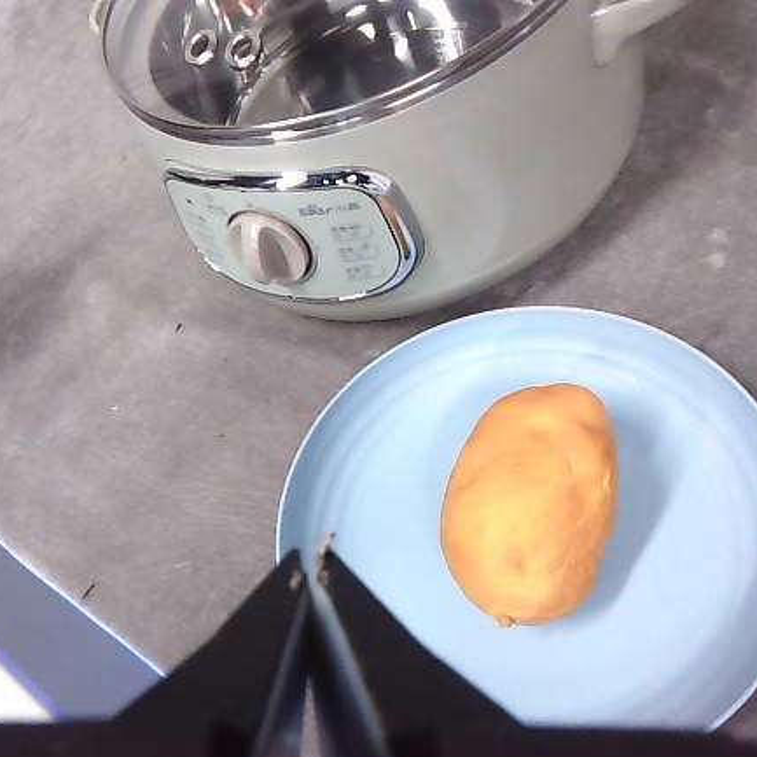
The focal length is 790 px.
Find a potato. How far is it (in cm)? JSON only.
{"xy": [528, 514], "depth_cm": 27.6}
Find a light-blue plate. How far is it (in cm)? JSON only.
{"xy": [679, 633], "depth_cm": 29.0}
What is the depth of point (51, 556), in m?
0.410
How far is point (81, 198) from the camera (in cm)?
56.2
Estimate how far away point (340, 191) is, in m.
0.315
